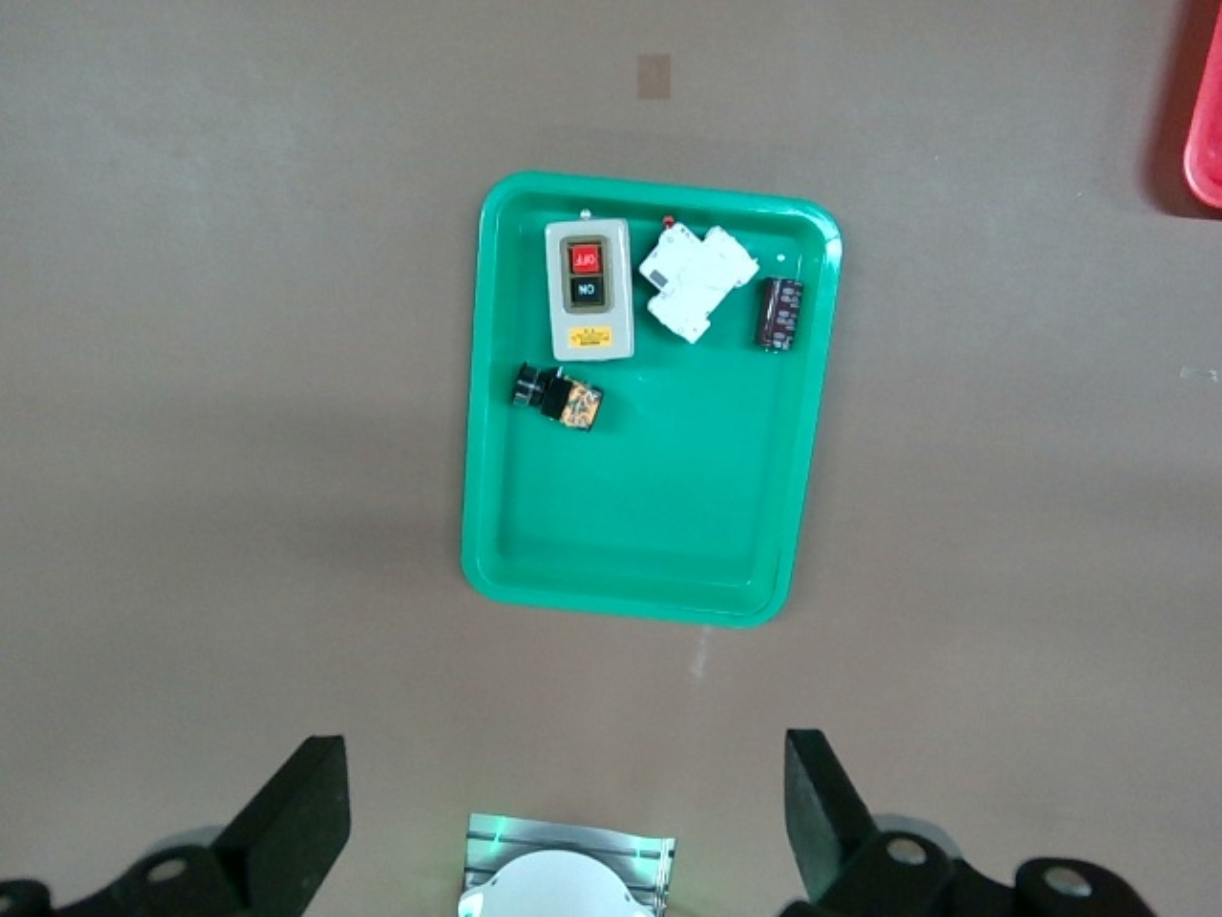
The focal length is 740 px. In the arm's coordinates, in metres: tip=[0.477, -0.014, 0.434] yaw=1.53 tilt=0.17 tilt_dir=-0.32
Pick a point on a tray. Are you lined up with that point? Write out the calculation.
Tray: pixel (659, 514)
Where the gripper would land: (628, 409)
Error right in the image ≈ 0.024 m
Error up in the image ≈ -0.087 m
Image right, in the arm's axes = (cos(yaw), sin(yaw)) = (cos(1.53), sin(1.53)) = (0.041, 0.999)
Image up, in the arm's axes = (-sin(yaw), cos(yaw)) = (-0.999, 0.041)
Move = error right × image right + error up × image up = 0.024 × (0.041, 0.999) + (-0.087) × (-0.999, 0.041) = (0.088, 0.020) m
Target = tip + move = (0.477, -0.014) + (0.088, 0.020) = (0.565, 0.006) m
Length of the move = √(0.088² + 0.020²) = 0.090 m
Lined up (within 0.02 m)? 0.090 ≥ 0.02, so no
